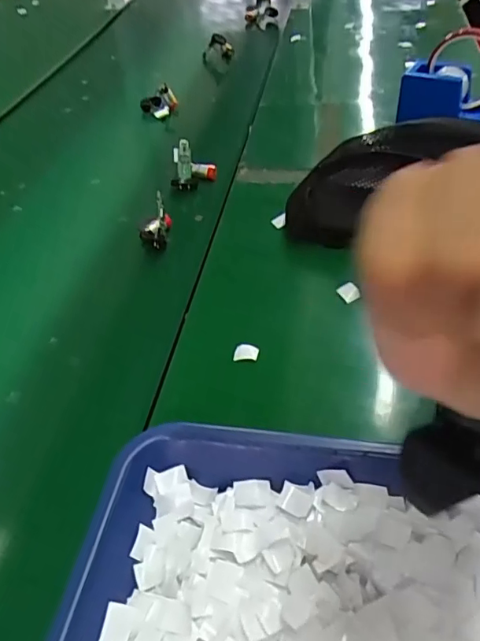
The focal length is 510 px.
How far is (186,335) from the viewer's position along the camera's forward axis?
21.43 inches

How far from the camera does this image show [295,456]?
0.323 meters

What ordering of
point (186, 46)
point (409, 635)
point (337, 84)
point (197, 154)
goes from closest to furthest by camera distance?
point (409, 635), point (197, 154), point (337, 84), point (186, 46)

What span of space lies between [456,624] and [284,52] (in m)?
1.010

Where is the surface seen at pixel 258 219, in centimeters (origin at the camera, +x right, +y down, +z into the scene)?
(2.0, -11.0, 55.7)

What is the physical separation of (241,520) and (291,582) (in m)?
0.046

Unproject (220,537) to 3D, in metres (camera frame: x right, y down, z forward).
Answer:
(-0.011, 0.129, 0.303)

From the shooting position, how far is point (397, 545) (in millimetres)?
285

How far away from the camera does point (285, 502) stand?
1.016 feet

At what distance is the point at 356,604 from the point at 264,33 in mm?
1086

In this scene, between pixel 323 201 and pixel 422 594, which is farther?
pixel 323 201

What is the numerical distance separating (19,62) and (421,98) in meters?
0.982

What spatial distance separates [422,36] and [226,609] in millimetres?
1039

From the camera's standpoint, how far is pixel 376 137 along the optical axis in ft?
1.761

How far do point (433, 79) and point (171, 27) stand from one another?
760 millimetres

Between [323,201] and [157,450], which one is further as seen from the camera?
[323,201]

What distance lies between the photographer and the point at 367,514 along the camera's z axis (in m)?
0.299

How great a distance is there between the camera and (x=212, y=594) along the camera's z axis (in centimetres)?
28.0

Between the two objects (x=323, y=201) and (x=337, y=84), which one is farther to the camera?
(x=337, y=84)

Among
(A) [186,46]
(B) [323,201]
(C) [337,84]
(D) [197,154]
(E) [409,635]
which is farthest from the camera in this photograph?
(A) [186,46]

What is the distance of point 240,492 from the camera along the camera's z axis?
0.322m

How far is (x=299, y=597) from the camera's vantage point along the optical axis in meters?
0.272

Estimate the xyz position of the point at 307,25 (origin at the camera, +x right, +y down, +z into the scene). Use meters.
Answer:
(0.143, -0.627, 1.086)
